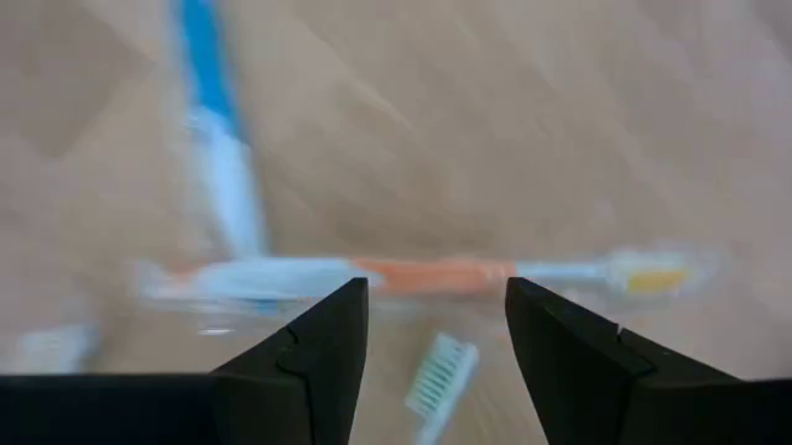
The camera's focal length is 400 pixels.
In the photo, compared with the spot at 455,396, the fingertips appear higher.
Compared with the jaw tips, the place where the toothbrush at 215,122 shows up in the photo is higher.
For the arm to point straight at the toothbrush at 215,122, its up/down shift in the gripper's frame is 0.041 meters up.
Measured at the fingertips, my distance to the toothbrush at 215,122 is 0.094 meters.
